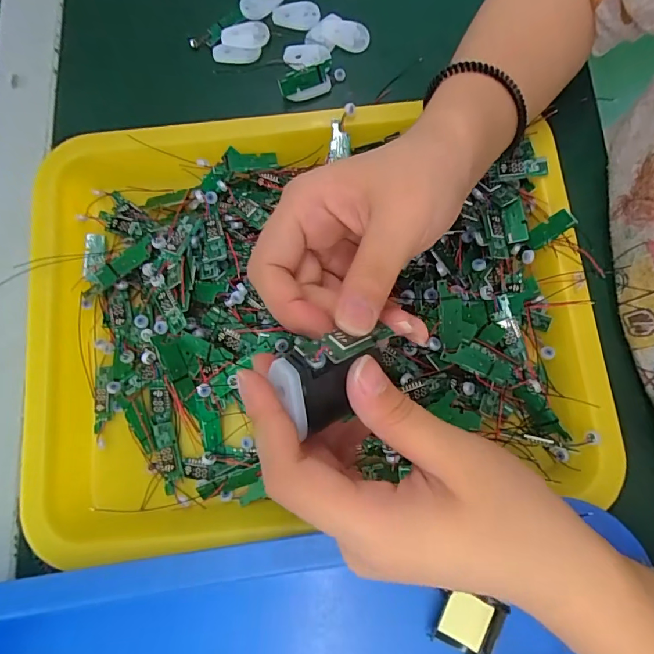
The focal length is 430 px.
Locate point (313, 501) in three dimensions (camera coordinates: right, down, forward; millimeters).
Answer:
(-4, 54, 135)

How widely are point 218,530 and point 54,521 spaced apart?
92 millimetres

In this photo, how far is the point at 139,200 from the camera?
11.82 inches

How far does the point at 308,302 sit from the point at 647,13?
236 millimetres

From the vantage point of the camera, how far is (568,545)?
0.466 ft

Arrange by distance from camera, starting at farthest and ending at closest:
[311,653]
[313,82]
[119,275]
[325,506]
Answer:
1. [313,82]
2. [119,275]
3. [311,653]
4. [325,506]

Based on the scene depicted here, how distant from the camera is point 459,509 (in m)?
0.138

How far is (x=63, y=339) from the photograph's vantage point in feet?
0.892

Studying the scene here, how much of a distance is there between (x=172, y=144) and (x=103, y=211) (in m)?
0.068

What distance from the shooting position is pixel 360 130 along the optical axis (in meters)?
0.282

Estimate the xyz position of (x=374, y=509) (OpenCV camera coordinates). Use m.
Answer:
(0.015, 0.057, 0.135)

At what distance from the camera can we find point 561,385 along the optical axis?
0.255 metres

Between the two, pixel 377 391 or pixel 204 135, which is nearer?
pixel 377 391

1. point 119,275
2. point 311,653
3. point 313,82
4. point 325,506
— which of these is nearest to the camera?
point 325,506

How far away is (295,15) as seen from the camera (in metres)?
0.331

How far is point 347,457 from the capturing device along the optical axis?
19.1cm

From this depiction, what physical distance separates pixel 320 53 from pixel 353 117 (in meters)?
0.085

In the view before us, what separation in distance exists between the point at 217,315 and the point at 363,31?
0.242 m

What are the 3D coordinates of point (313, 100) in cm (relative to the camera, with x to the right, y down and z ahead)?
(-1.0, -16.8, 32.0)

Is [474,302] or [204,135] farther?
[204,135]

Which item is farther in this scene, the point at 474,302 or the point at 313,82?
the point at 313,82

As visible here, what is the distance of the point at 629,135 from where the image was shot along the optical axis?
0.277 m
